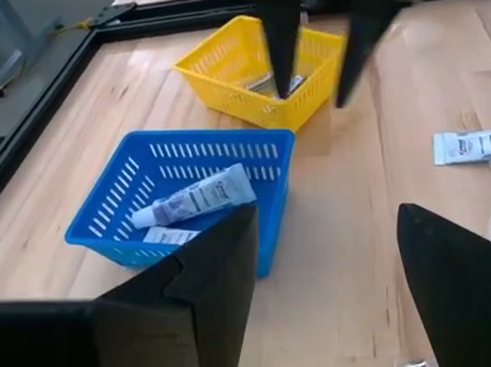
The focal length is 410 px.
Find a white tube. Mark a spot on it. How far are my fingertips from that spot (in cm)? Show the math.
Where the fingertips would meet: pixel (331, 225), depth ≈ 11.0 cm
White tube: pixel (224, 189), depth ≈ 34.0 cm
Forward = object depth - fingertip depth = 34.0 - 11.0 = 23.0 cm
Right of the fingertips ≈ -6.8 cm
Down from the fingertips ≈ 1.1 cm
Distance = sqrt(forward^2 + right^2 + down^2) = sqrt(23.0^2 + (-6.8)^2 + 1.1^2) = 24.0 cm
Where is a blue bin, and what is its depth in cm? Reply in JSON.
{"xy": [162, 160], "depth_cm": 36.8}
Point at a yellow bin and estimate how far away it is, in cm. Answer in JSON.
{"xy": [227, 62], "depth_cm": 47.2}
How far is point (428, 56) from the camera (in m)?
0.459
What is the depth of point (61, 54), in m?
2.514
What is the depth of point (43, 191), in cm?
40.8
